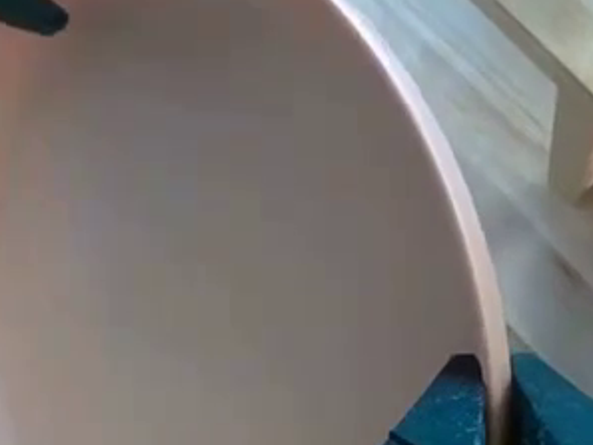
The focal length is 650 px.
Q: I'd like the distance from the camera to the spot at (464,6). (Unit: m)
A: 0.351 m
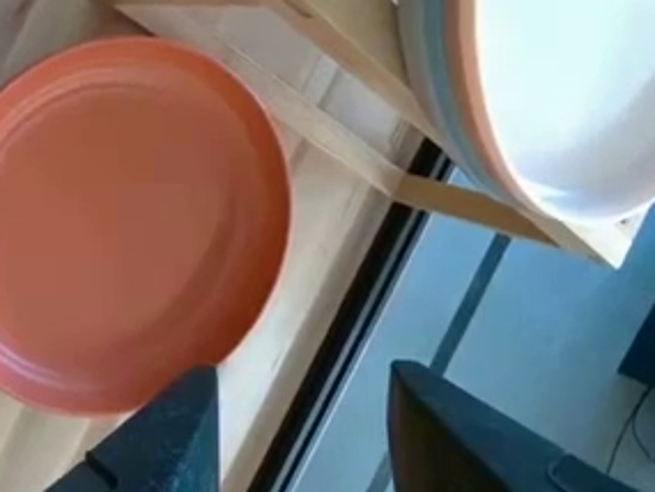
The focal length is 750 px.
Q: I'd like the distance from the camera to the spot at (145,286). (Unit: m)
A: 0.409 m
